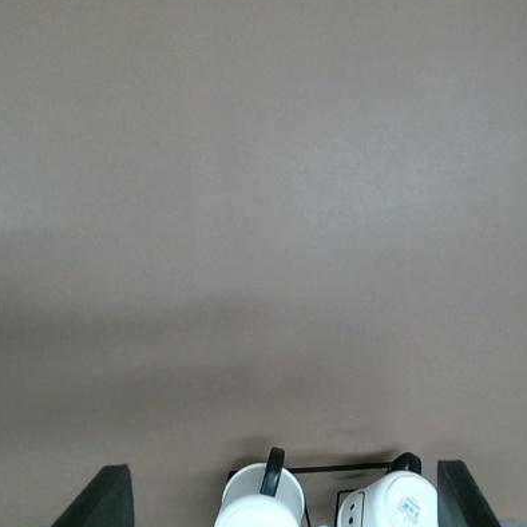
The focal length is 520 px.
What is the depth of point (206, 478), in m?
0.66
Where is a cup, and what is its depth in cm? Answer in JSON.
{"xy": [258, 522], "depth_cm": 50.5}
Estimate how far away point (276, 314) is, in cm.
63.6
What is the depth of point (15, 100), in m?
0.60
